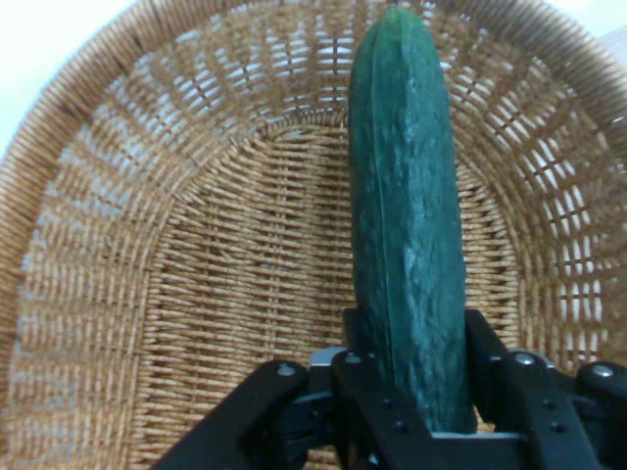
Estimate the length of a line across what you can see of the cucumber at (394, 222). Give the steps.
Physical size ~ 3.0 cm
Opposite edges: (352, 225), (459, 218)
Apparent size = sqrt((459 - 352)**2 + (225 - 218)**2) = 107 px
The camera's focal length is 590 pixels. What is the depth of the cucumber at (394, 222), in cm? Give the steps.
Depth = focal length * physical size / apparent size = 590 * 3.0 / 107 = 16.5 cm
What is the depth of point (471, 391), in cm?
15.5
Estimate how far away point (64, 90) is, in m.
0.240
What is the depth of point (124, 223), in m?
0.284
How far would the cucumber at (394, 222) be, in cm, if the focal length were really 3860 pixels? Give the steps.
Depth = focal length * physical size / apparent size = 3860 * 3.0 / 107 = 108.2 cm
